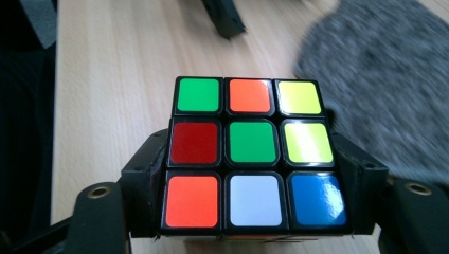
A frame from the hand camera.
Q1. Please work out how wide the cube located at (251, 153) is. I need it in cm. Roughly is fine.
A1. 2cm wide.

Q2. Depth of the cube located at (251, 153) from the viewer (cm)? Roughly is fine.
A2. Estimated at 8cm.

